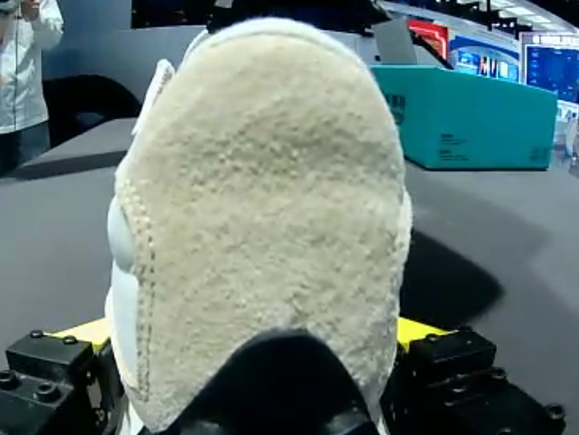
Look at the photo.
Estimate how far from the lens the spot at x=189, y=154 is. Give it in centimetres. Looks like 5.7 centimetres.
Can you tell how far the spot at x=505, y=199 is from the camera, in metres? The depth is 0.337 metres.
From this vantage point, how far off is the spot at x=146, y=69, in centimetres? Roughly 218.1 centimetres from the viewpoint.
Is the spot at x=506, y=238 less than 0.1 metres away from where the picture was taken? no
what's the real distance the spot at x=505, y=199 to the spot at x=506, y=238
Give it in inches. About 4.6 inches apart.
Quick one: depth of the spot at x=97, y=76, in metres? 2.103 metres from the camera.
